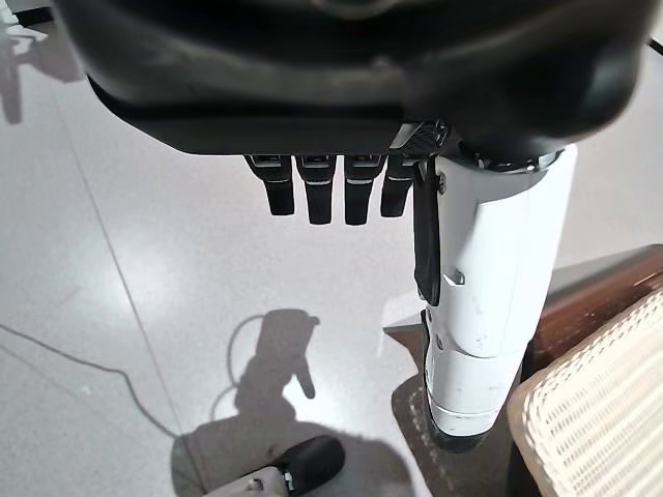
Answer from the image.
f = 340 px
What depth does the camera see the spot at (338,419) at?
approx. 0.592 m
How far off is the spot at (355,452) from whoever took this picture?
approx. 0.576 m
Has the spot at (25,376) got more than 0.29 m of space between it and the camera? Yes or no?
yes
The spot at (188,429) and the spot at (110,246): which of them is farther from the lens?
the spot at (110,246)
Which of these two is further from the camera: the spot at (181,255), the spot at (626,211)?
the spot at (626,211)
